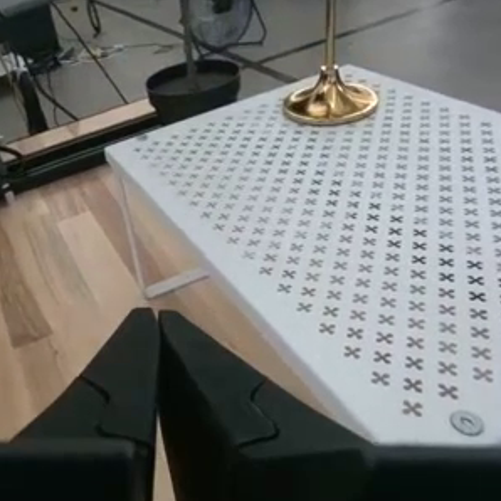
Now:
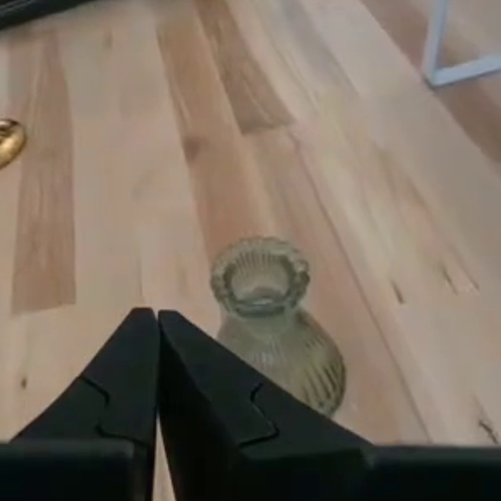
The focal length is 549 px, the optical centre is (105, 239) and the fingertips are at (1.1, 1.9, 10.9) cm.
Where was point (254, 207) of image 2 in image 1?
[21, 414]
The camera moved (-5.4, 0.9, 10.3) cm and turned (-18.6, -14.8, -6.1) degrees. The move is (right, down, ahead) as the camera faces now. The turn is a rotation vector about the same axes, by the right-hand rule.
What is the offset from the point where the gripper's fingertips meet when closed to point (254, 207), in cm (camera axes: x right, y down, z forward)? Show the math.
Match in image 1: (21, 414)
Lens distortion: small
Without the rotation = (21, 414) rotated by (18.6, 14.8, 6.1) degrees = (157, 227)
Shift in x = 157 − 254 = -97 px
Pixels from centre = 157 − 105 = 52 px
Depth = (focal length × move right − pixels from centre × move ahead) / shift = (549 × (-5.4) − 52 × 10.3) / (-97) = (-2964.6 − 535.6) / (-97) = -3500.2 / (-97) = 36.1 cm
Right of the camera = (x − centre x) × depth / focal length = (254 − 105) × 36.1 / 549 = 9.8 cm
Down from the camera = (y − centre y) × depth / focal length = (207 − 239) × 36.1 / 549 = -2.1 cm
From the fingertips = (right, down, depth) − fingertips = (9.8, -2.1, 36.1) − (1.1, 1.9, 10.9) = (8.7, -4.0, 25.2) cm
Would the fingertips close on that exact spot? no
